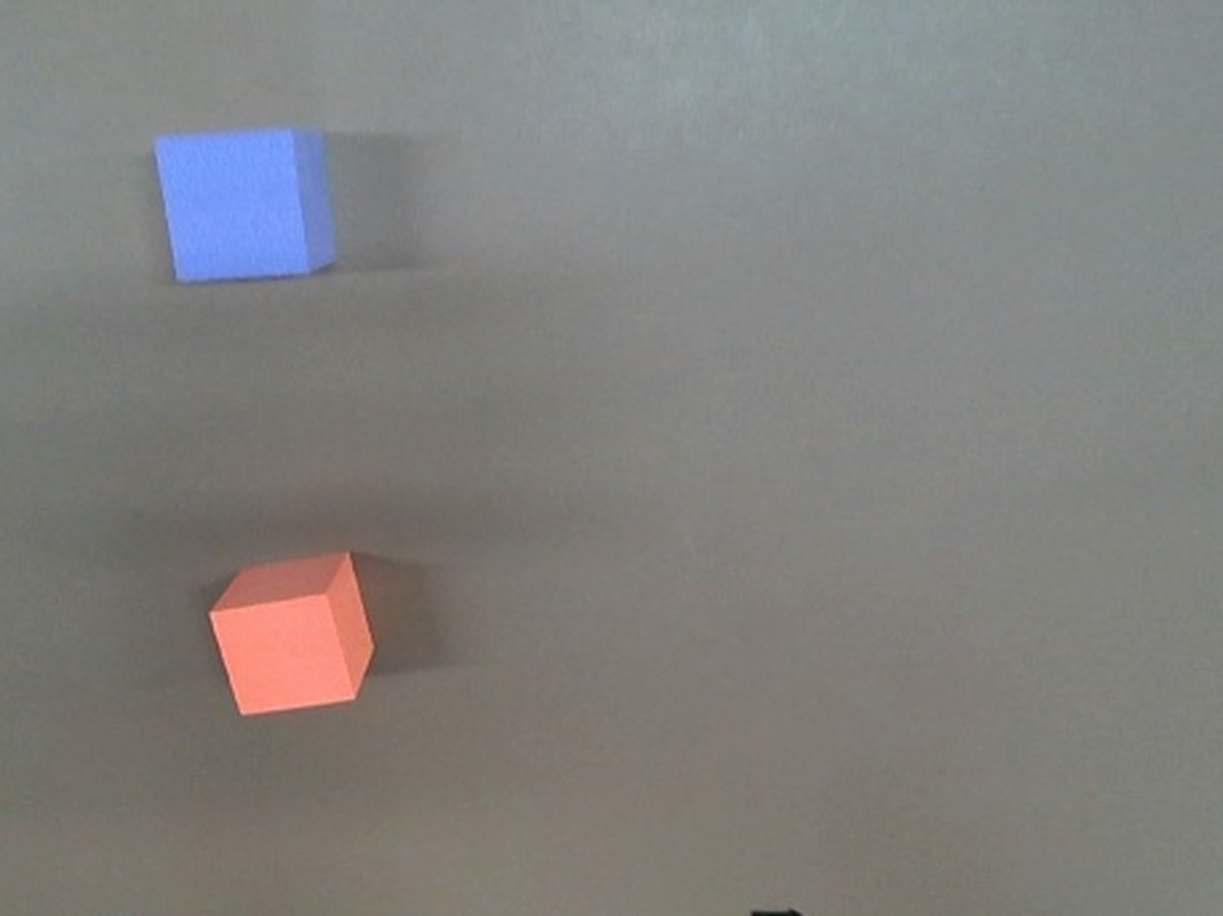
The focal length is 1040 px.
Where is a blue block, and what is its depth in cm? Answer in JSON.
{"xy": [244, 190], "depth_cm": 44.0}
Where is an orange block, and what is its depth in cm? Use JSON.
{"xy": [289, 623], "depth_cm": 51.6}
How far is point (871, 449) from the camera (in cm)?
53.4
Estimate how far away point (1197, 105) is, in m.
0.468
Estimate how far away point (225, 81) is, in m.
0.481
